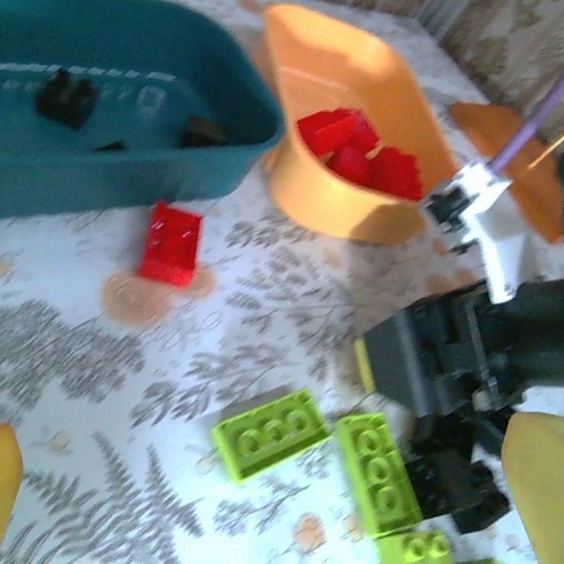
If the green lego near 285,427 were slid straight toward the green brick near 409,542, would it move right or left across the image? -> right
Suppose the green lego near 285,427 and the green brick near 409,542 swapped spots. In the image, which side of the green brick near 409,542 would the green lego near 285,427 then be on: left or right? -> right
